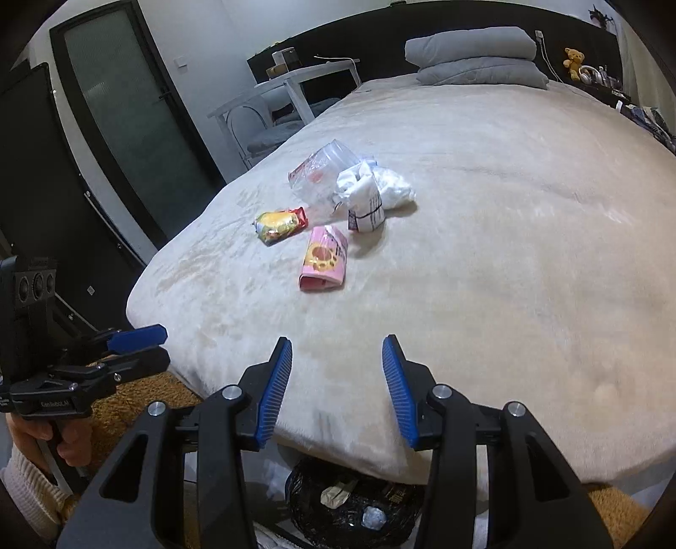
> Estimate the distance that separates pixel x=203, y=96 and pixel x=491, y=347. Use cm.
205.6 centimetres.
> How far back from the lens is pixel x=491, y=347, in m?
0.153 metres.
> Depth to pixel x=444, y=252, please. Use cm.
21.7 centimetres.
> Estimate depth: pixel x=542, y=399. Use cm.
11.6 centimetres.
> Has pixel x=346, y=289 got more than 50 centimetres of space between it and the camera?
No.
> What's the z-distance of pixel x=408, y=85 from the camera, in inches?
39.9 inches.
